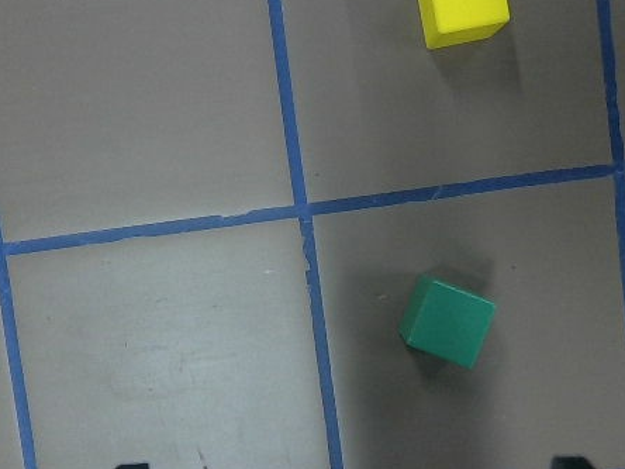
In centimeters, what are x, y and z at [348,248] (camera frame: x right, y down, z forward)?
(2.7, 1.1, 50.1)

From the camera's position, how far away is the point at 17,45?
0.490 m

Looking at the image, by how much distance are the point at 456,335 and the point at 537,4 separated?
0.253m

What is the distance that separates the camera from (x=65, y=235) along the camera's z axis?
499 mm

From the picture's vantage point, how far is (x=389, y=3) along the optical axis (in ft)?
1.612

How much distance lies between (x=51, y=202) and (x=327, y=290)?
8.77 inches

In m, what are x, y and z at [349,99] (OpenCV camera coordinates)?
(0.028, -0.102, 0.495)

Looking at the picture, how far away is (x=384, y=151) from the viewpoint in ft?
1.631

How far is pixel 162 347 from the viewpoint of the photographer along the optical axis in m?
0.504

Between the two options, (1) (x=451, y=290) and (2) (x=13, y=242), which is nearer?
(1) (x=451, y=290)

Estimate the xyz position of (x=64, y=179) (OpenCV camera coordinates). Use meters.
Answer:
(-0.190, -0.042, 0.496)

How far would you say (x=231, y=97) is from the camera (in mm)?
494

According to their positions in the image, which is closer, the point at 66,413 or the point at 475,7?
the point at 475,7

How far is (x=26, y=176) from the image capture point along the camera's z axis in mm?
496

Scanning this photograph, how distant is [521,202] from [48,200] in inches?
14.22

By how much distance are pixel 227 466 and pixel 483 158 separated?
0.310 meters

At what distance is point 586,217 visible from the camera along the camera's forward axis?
50.1 cm

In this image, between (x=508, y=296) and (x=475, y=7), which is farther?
(x=508, y=296)

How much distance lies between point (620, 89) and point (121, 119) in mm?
376

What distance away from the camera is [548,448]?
51.0cm

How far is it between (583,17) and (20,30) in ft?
1.388
